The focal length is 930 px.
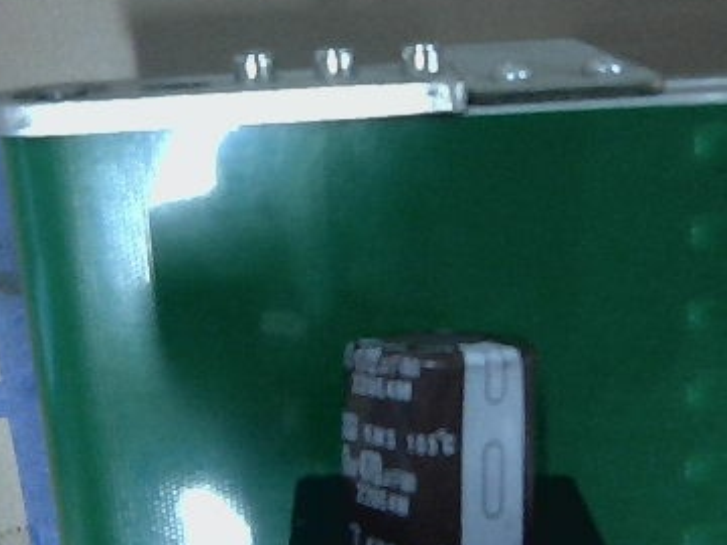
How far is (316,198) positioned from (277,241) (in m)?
0.010

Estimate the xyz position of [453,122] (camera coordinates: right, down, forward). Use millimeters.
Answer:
(15, -26, 159)

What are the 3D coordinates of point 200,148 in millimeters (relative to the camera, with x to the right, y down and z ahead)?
(-28, -21, 159)

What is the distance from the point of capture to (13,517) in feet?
0.845

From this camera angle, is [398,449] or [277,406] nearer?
[398,449]

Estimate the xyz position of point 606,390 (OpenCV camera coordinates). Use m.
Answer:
(0.046, 0.022, 0.178)

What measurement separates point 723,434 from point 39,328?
13.0cm

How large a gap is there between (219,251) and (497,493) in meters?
0.066

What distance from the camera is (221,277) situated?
0.168 metres

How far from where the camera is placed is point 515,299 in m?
0.172

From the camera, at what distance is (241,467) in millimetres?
181

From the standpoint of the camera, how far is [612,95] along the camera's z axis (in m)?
0.155

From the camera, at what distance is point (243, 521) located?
0.184 m

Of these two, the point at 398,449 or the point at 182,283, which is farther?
the point at 182,283

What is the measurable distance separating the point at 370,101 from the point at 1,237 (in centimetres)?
12.1

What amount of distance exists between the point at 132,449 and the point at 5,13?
0.354 ft

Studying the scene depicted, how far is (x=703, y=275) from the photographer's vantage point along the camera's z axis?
17.1 centimetres

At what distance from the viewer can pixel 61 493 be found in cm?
18.4

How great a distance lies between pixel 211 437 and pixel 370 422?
0.052m

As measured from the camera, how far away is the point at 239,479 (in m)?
0.182

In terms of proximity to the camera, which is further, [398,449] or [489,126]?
[489,126]
